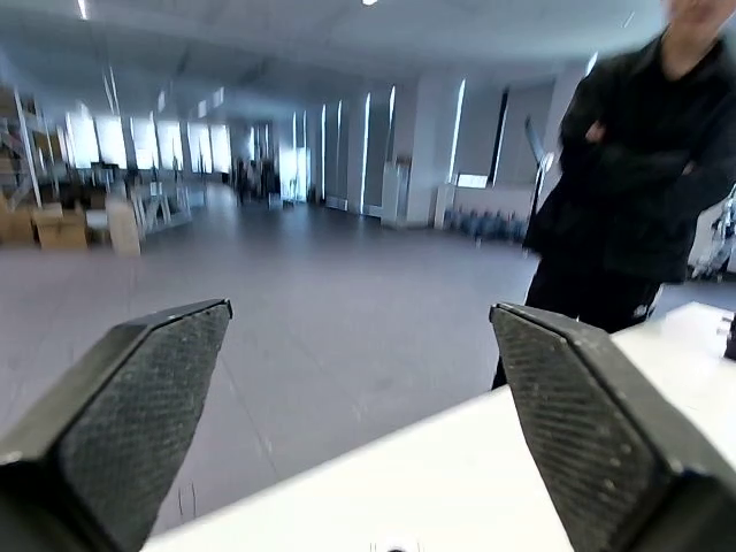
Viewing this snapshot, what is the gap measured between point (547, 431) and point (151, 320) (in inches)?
3.24

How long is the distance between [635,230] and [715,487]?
1.19m

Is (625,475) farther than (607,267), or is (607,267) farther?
(607,267)

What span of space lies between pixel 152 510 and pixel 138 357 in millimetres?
31

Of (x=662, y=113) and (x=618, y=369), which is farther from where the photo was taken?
(x=662, y=113)

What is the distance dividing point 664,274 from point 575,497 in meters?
1.24

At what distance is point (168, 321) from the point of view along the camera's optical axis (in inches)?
2.85

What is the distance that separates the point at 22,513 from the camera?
4.2cm

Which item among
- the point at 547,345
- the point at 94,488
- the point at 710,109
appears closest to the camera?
the point at 94,488

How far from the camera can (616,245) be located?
39.86 inches

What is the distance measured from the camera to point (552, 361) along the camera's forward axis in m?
0.07

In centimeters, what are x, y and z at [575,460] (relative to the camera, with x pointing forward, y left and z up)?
(6.3, -3.7, -3.0)

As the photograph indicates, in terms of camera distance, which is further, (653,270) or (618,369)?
(653,270)

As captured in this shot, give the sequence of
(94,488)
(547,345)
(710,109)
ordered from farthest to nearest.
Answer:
(710,109) → (547,345) → (94,488)

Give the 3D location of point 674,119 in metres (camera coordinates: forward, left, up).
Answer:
(0.894, -0.795, 0.453)

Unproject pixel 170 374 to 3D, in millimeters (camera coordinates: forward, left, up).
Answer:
(73, 41, -17)

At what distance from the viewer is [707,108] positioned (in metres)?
0.85

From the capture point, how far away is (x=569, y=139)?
1026 millimetres

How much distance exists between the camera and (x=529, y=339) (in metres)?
0.08

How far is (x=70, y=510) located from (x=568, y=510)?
3.19 inches

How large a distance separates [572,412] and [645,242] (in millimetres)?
1192

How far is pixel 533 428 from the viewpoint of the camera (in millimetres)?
74

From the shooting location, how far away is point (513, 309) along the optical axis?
8.7 cm
